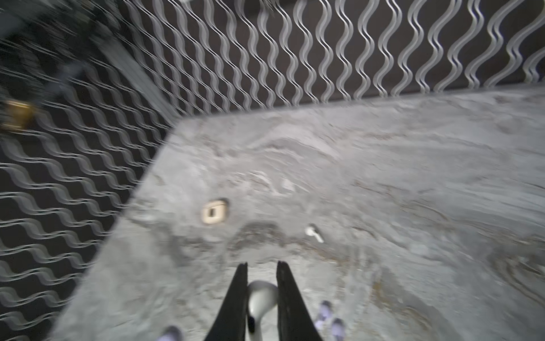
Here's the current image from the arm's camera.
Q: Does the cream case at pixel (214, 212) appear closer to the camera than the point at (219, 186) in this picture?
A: yes
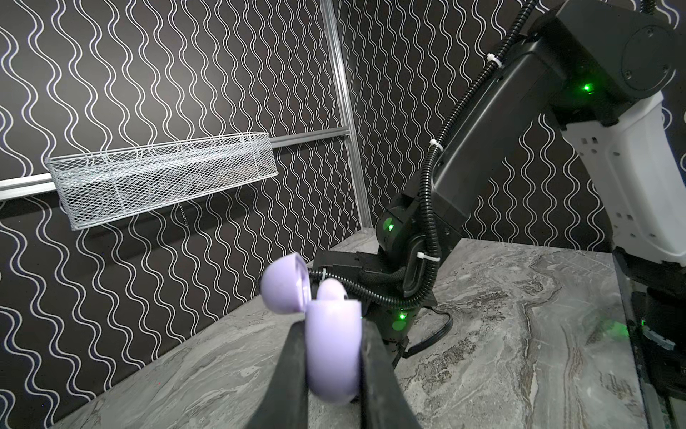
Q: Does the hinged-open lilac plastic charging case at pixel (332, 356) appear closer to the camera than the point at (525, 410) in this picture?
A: yes
